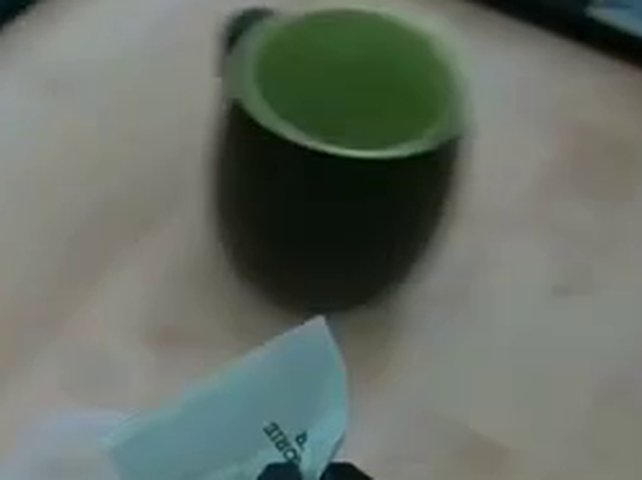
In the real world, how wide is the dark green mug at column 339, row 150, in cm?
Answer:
Something like 9.0 cm.
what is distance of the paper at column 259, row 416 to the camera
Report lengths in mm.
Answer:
The paper at column 259, row 416 sits about 117 mm away.
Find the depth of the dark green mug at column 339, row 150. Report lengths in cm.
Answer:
The depth is 28.9 cm.
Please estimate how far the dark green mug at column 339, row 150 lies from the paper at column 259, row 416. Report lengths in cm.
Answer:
About 19.1 cm.
